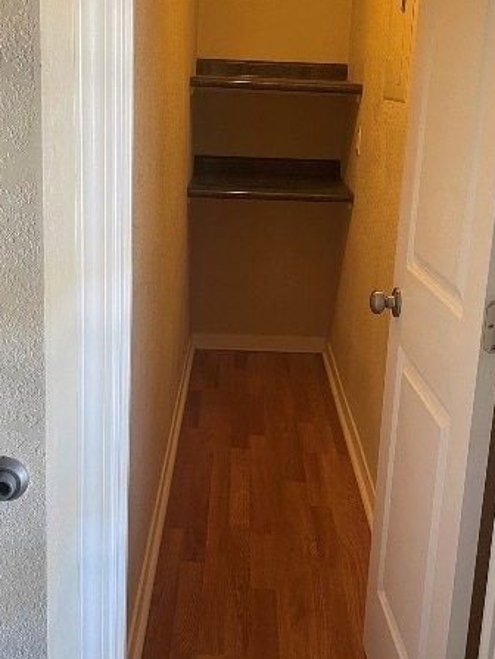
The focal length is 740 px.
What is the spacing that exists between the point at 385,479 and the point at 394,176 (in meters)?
1.05

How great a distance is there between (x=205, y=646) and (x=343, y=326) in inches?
70.8

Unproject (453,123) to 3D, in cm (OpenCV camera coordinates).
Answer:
(39, -39, 139)

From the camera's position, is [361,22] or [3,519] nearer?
[3,519]

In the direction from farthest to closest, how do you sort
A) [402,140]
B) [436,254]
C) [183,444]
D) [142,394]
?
[183,444] > [402,140] > [142,394] > [436,254]

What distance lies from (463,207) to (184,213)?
203cm

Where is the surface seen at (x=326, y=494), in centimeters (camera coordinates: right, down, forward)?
(29, 60, 277)

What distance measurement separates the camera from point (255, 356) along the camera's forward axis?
4.06m

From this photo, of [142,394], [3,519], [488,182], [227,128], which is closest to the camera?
[3,519]

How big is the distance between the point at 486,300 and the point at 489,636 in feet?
1.87

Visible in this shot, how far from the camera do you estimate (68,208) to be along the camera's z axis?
868 millimetres

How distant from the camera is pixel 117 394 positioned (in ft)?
3.54

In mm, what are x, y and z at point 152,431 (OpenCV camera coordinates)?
(-282, 297, 2202)

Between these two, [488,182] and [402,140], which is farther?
[402,140]

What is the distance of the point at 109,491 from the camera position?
1.09m

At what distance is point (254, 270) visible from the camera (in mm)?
3976

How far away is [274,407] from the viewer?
11.4ft

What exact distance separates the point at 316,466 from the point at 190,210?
58.3 inches

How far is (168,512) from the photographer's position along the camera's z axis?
2.57m

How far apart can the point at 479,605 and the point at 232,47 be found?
2.98 metres

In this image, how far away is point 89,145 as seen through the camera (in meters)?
0.90

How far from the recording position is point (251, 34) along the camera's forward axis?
144 inches

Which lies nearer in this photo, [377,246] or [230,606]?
[230,606]
